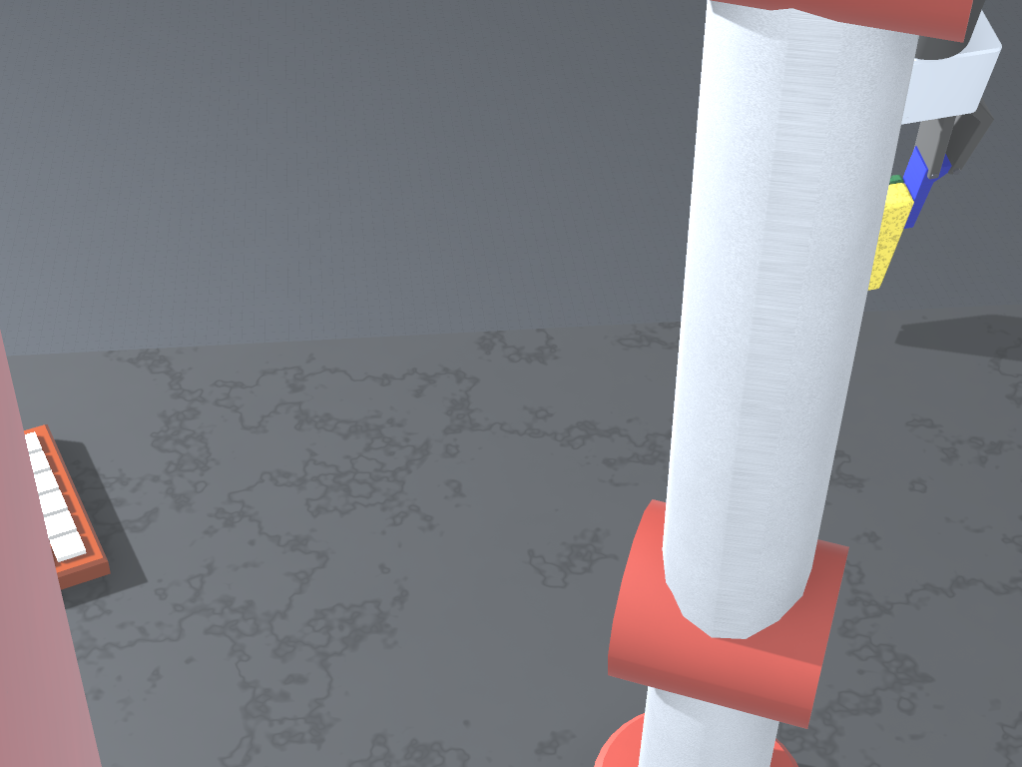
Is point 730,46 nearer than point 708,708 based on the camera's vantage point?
Yes

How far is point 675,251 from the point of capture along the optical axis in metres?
2.526

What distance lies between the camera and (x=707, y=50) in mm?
467

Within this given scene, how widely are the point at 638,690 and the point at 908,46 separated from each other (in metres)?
0.483

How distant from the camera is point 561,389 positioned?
1.041 m

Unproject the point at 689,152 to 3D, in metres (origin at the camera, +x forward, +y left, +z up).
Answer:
(2.755, -0.309, 0.401)

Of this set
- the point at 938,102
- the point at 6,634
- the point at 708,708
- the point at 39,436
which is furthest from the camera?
the point at 39,436

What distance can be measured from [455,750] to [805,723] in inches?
8.91

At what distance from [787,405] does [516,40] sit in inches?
102.44

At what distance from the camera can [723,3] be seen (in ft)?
1.452

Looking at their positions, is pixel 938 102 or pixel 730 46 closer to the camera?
pixel 730 46

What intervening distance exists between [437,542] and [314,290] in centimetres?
153.3

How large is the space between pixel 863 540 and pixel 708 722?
11.38 inches

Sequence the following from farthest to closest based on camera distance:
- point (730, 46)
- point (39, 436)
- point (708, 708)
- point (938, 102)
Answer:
point (39, 436) → point (938, 102) → point (708, 708) → point (730, 46)

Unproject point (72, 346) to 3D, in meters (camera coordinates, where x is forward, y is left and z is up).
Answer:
(2.307, 0.637, 0.054)

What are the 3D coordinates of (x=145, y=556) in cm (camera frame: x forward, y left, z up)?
(91.7, 21.1, -10.0)

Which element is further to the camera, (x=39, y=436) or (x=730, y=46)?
(x=39, y=436)

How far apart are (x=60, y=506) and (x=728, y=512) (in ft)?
1.577

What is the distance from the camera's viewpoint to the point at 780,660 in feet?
2.100

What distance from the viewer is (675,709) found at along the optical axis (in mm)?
691

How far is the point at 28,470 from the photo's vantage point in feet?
1.667

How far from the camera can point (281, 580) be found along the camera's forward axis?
0.905 metres

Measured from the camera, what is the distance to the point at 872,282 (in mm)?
1068
